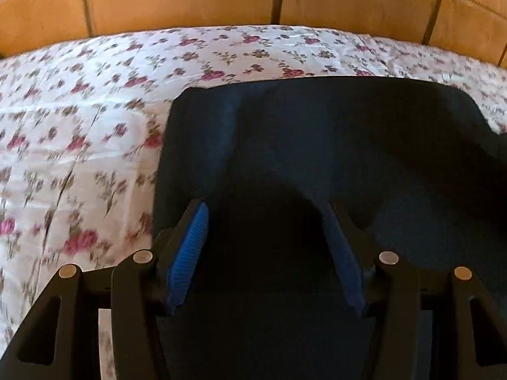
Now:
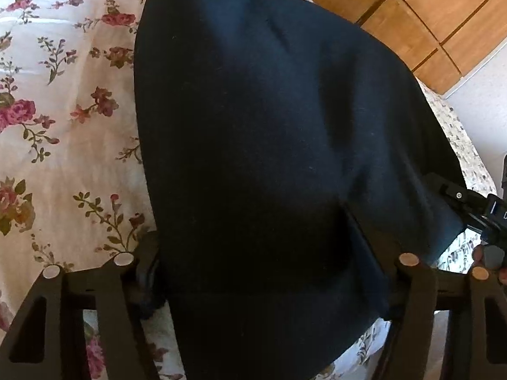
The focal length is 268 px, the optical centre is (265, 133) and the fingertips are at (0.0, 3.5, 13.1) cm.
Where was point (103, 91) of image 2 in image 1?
[148, 216]
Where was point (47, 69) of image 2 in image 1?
[104, 202]
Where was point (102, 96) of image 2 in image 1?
[147, 221]
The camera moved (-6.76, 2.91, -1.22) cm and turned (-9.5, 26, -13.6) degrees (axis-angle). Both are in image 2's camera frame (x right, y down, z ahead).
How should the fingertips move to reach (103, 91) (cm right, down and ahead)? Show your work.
Match in image 1: (148, 216)
Lens distortion: large, but it has little effect on this depth
With the camera's turn undone = (148, 216) rotated by (9.5, -26, 13.6) degrees = (-60, 134)
Parallax in x = -60 − 103 = -163 px
Pixels from centre = -60 − 265 = -325 px
Depth = (focal length × move right − pixels from centre × move ahead) / parallax = (268 × (-6.76) − (-325) × (-1.22)) / (-163) = (-1811.68 − 396.5) / (-163) = -2208.18 / (-163) = 13.5 cm
Right of the camera ≈ -9.5 cm
Down from the camera ≈ -2.5 cm
From the fingertips = (right, down, depth) − fingertips = (-9.5, -2.5, 13.5) − (0.0, 3.5, 13.1) = (-9.5, -6.0, 0.4) cm
Would the fingertips close on that exact spot? no
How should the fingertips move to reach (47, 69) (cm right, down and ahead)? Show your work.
Match in image 1: (104, 202)
Lens distortion: large, but it has little effect on this depth
With the camera's turn undone = (104, 202) rotated by (9.5, -26, 13.6) degrees = (-154, 101)
Parallax in x = -154 − 47 = -201 px
Pixels from centre = -154 − 265 = -419 px
Depth = (focal length × move right − pixels from centre × move ahead) / parallax = (268 × (-6.76) − (-419) × (-1.22)) / (-201) = (-1811.68 − 511.18) / (-201) = -2322.86 / (-201) = 11.6 cm
Right of the camera ≈ -12.9 cm
Down from the camera ≈ -3.7 cm
From the fingertips = (right, down, depth) − fingertips = (-12.9, -3.7, 11.6) − (0.0, 3.5, 13.1) = (-12.9, -7.2, -1.5) cm
Would the fingertips close on that exact spot? no
